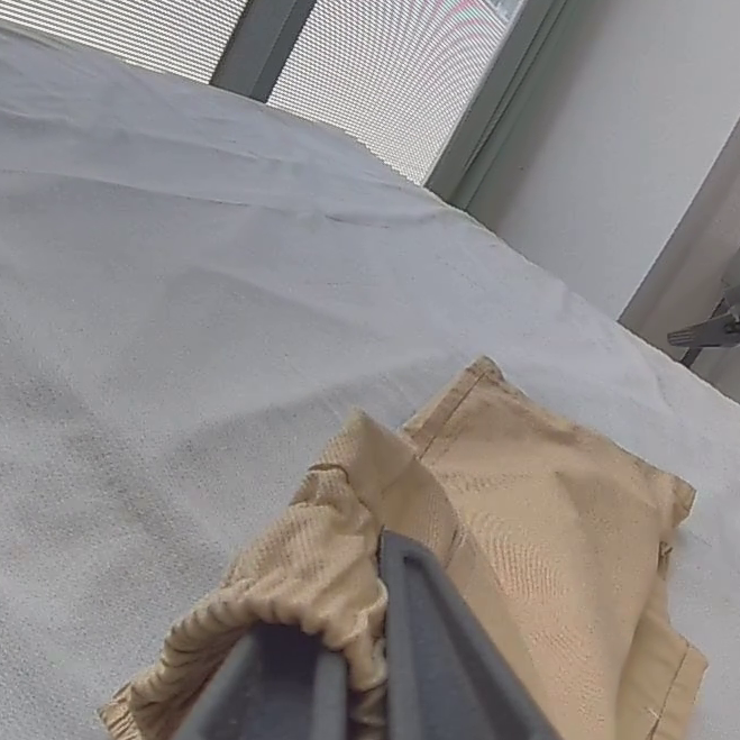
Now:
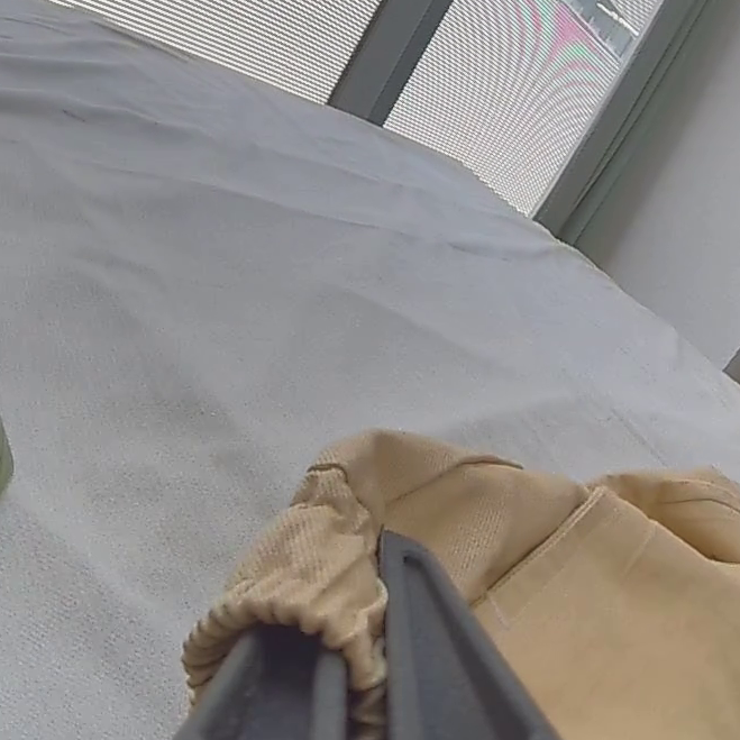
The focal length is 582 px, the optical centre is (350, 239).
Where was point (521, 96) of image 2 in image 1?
[405, 64]
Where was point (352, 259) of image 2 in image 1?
[219, 239]
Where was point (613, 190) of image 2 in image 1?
[504, 147]
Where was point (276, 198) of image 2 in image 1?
[144, 183]
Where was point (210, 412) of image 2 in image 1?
[63, 398]
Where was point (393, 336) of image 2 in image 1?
[257, 310]
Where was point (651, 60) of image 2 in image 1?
[536, 19]
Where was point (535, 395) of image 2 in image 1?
[404, 357]
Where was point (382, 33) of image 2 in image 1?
[261, 9]
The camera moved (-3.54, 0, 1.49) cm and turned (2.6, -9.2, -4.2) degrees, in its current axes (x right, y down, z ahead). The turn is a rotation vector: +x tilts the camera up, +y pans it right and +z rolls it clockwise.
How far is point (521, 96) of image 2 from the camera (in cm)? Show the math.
In image 1: (405, 64)
Lens distortion: small
Without the rotation = (405, 64) rotated by (-2.6, 9.2, 4.2) degrees = (512, 96)
Parallax in x = 512 - 521 = -9 px, too small to triangulate
Depth ≈ 179.6 cm
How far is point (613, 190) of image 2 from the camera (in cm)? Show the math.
In image 1: (504, 147)
Lens distortion: too large to triangulate
Depth ≈ 208.3 cm
